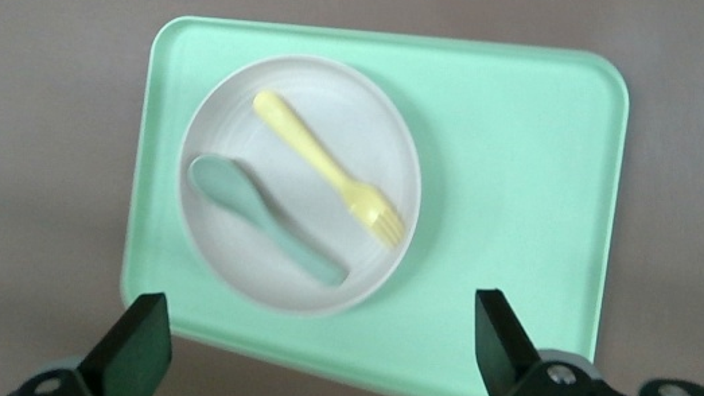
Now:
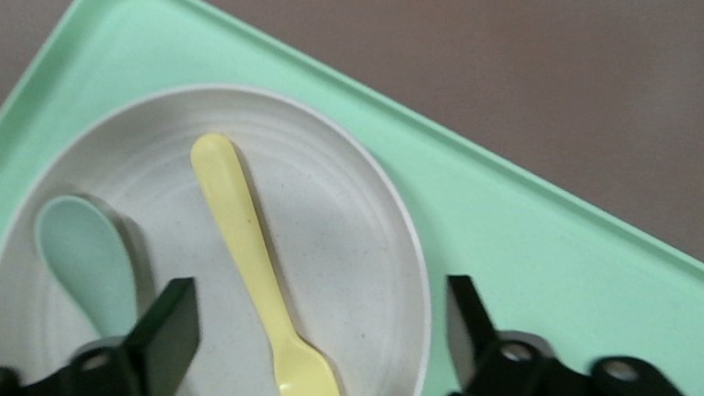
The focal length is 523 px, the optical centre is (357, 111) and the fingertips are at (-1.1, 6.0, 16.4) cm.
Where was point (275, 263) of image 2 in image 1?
[324, 148]
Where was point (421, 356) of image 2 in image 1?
[415, 170]
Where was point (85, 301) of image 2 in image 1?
[233, 206]
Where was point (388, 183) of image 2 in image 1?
[366, 79]
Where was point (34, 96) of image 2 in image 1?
[154, 114]
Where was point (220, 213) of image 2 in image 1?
[283, 134]
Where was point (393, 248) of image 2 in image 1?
[384, 113]
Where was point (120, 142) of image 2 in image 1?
[212, 118]
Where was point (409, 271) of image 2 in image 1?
[395, 124]
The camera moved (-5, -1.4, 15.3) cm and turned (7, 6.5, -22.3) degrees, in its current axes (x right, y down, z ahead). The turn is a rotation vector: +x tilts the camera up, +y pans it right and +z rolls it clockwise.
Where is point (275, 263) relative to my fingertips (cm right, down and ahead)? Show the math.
Match in image 1: (324, 148)
Lens distortion: small
Without the rotation = (324, 148) rotated by (-7, -6.5, 22.3) degrees = (240, 185)
Disparity in y = 185 - 263 = -78 px
Pixels from centre = 185 - 111 = 74 px
Depth = (focal length × move down - pixels from centre × move ahead) / disparity = (523 × (-1.4) - 74 × 15.3) / (-78) = (-732.2 - 1132.2) / (-78) = -1864.4 / (-78) = 23.9 cm
Right of the camera = (x - centre x) × depth / focal length = (275 - 357) × 23.9 / 523 = -3.7 cm
Down from the camera = (y - centre y) × depth / focal length = (263 - 111) × 23.9 / 523 = 6.9 cm
From the fingertips = (right, down, depth) - fingertips = (-3.7, 6.9, 23.9) - (-1.1, 6.0, 16.4) = (-2.6, 0.9, 7.5) cm
Is that point where the fingertips would close? no
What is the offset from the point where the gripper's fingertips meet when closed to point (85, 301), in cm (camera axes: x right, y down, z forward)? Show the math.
Match in image 1: (233, 206)
Lens distortion: small
Without the rotation = (233, 206) rotated by (-7, -6.5, 22.3) degrees = (124, 207)
Disparity in y = 207 - 301 = -94 px
Pixels from centre = 207 - 111 = 96 px
Depth = (focal length × move down - pixels from centre × move ahead) / disparity = (523 × (-1.4) - 96 × 15.3) / (-94) = (-732.2 - 1468.8) / (-94) = -2201 / (-94) = 23.4 cm
Right of the camera ≈ -12.3 cm
Down from the camera ≈ 8.6 cm
From the fingertips = (right, down, depth) - fingertips = (-12.3, 8.6, 23.4) - (-1.1, 6.0, 16.4) = (-11.2, 2.6, 7.0) cm
Is that point where the fingertips would close? no
